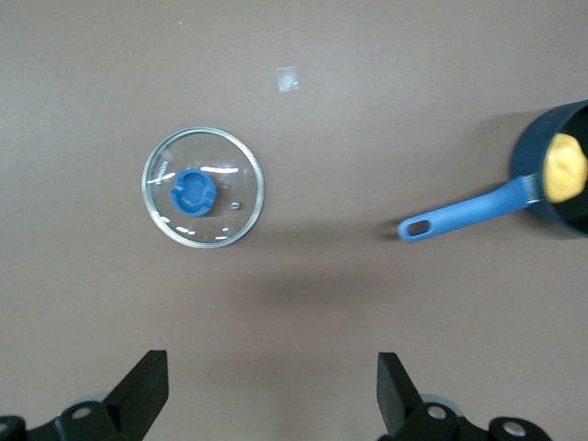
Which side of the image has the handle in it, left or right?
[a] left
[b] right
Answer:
b
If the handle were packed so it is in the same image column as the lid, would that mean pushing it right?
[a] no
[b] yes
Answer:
a
